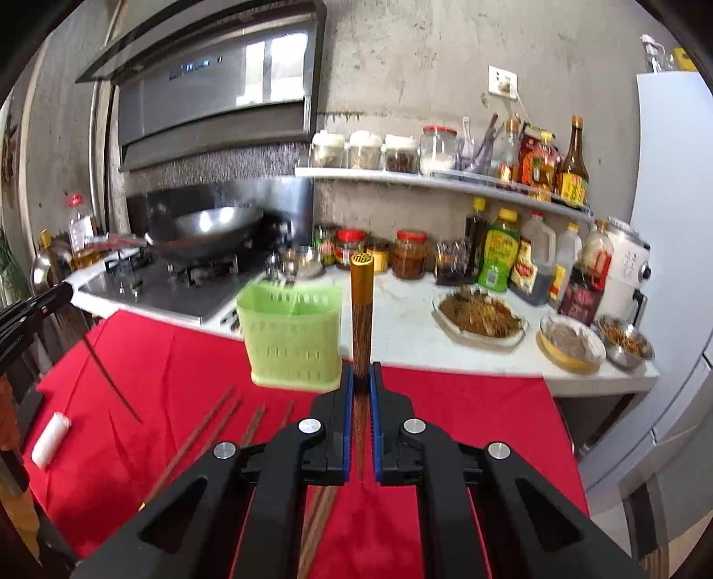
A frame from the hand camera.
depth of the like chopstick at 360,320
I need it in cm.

approx. 9.5 centimetres

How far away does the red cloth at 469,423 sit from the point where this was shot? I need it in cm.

approx. 34.7 centimetres

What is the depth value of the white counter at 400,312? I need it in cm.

approx. 61.2 centimetres

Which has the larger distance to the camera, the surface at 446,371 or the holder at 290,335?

the surface at 446,371

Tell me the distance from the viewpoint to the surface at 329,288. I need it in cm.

approx. 39.7 centimetres

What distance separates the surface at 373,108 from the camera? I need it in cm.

approx. 61.8 centimetres

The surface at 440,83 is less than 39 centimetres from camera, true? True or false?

false

